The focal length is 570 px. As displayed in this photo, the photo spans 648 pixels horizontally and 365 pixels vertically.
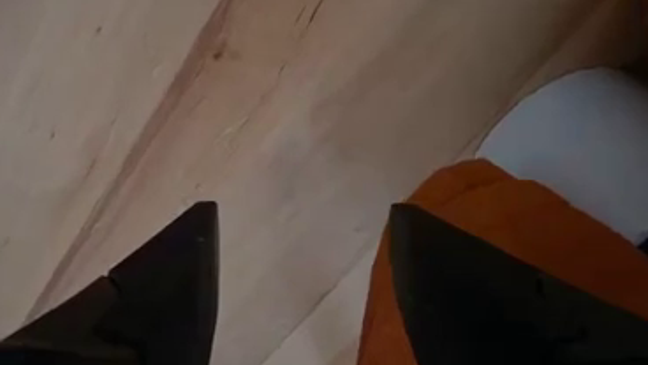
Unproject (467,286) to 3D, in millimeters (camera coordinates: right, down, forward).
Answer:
(19, 14, 79)

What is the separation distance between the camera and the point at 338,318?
1.069ft

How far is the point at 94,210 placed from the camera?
0.210 m

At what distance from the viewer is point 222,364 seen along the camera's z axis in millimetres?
317

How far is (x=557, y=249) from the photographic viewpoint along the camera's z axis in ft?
0.607

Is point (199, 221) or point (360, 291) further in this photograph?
point (360, 291)

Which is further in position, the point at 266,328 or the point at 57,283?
the point at 266,328

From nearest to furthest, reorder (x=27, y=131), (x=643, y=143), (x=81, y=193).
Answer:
(x=27, y=131) → (x=81, y=193) → (x=643, y=143)

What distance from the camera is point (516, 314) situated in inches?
2.72

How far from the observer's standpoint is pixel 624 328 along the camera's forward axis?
0.066 meters

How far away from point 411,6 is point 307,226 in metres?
0.109

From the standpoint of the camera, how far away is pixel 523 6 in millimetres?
219

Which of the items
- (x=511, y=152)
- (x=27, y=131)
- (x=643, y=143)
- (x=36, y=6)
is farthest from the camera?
(x=511, y=152)

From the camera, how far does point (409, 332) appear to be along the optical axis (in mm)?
101

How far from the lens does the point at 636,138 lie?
0.225 metres

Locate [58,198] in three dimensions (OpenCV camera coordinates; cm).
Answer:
(-9.7, 0.6, 20.0)

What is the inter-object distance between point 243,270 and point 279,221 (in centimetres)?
3.3

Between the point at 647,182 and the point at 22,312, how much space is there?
24.8 centimetres

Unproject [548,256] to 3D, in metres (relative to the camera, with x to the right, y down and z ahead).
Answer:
(0.066, 0.021, 0.180)

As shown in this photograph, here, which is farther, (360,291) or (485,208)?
(360,291)

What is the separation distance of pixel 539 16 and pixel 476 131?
5.5 centimetres

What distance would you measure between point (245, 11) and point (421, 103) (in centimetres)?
8.9

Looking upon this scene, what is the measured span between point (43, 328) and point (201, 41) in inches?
5.27
